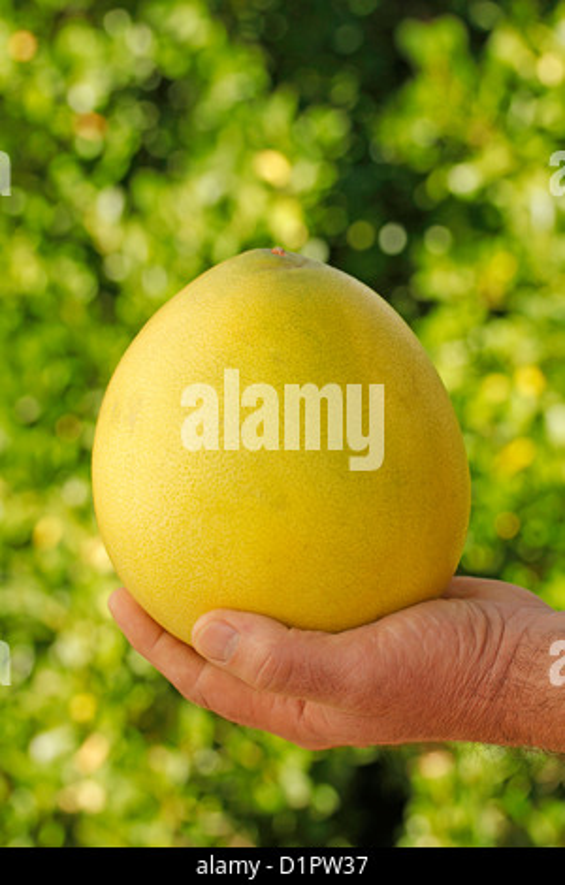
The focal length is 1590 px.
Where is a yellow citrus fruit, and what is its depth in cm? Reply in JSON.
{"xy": [277, 452], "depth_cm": 65.2}
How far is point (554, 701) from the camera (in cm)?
74.7
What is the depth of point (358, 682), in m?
0.693
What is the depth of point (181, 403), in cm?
65.9
